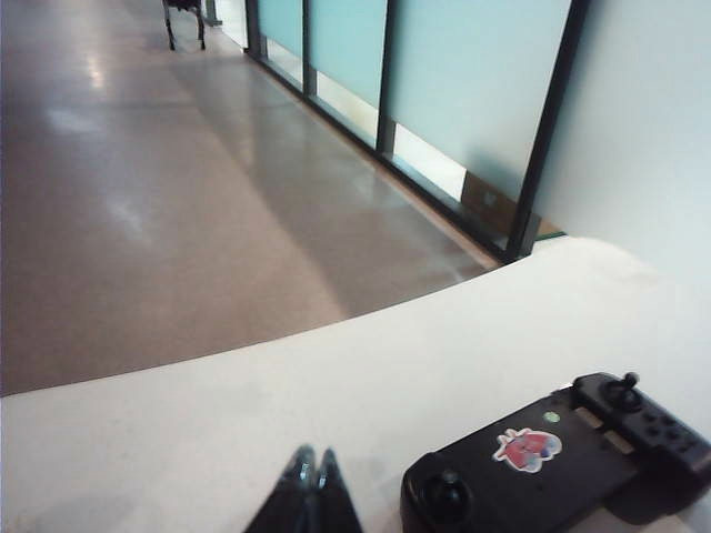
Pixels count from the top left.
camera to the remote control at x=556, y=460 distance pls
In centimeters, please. 34 cm
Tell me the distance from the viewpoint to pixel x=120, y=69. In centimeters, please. 392 cm
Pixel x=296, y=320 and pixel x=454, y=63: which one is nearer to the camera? pixel x=296, y=320
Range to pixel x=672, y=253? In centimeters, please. 137 cm
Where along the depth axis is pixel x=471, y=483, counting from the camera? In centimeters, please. 32 cm
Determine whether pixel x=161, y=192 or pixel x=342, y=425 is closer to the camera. pixel x=342, y=425
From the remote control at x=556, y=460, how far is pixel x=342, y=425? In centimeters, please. 15 cm
